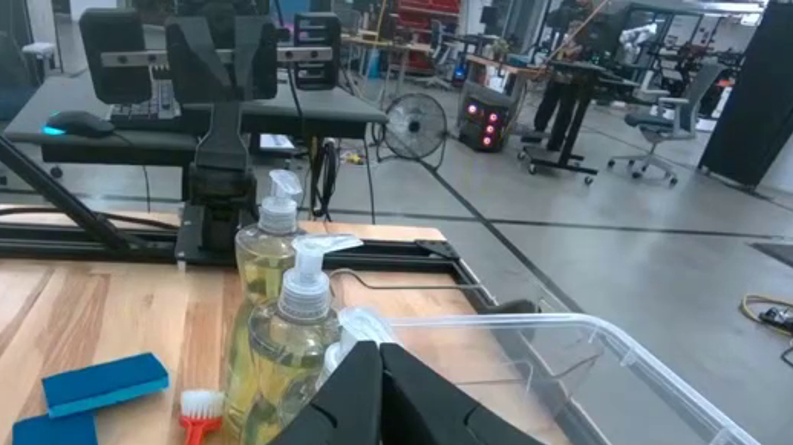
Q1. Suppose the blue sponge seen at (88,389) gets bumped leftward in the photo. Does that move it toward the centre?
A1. no

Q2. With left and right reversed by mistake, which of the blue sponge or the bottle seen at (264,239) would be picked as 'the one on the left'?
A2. the bottle

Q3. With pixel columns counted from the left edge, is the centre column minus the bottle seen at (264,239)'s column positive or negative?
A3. positive

